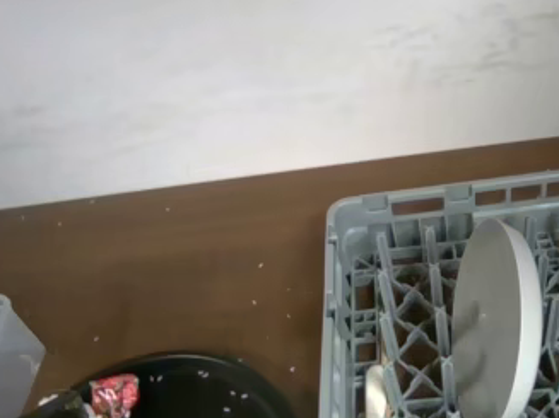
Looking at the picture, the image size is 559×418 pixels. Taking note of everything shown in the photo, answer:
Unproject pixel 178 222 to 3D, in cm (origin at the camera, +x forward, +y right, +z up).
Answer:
(85.2, -14.6, -2.1)

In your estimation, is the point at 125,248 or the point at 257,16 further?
the point at 125,248

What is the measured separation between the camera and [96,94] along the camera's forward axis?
0.816m

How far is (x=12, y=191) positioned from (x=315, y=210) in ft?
1.684

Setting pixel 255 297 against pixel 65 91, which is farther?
pixel 65 91

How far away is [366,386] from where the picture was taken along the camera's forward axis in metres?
0.541

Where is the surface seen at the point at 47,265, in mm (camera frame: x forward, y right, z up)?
(862, -336, -84)

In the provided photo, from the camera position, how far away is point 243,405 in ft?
1.954

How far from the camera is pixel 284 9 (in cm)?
69.5

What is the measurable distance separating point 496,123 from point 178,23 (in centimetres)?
45.3

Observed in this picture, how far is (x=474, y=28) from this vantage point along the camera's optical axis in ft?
2.222

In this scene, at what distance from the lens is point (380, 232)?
661mm

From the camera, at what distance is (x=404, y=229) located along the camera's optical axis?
659 mm

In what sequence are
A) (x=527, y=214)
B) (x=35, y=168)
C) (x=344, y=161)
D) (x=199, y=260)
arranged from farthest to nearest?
(x=35, y=168)
(x=344, y=161)
(x=199, y=260)
(x=527, y=214)

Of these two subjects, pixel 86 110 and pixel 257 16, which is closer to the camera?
pixel 257 16

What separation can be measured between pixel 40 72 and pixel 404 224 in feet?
1.743

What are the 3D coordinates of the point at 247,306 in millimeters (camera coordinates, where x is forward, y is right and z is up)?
(702, -38, -122)

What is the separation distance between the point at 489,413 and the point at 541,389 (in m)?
0.110

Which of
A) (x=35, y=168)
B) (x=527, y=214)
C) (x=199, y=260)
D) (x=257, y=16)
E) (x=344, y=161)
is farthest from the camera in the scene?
(x=35, y=168)

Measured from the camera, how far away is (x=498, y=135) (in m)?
0.784

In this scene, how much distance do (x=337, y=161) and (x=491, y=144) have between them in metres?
0.233

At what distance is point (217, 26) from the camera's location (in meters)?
0.721

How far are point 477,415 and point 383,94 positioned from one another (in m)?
0.454
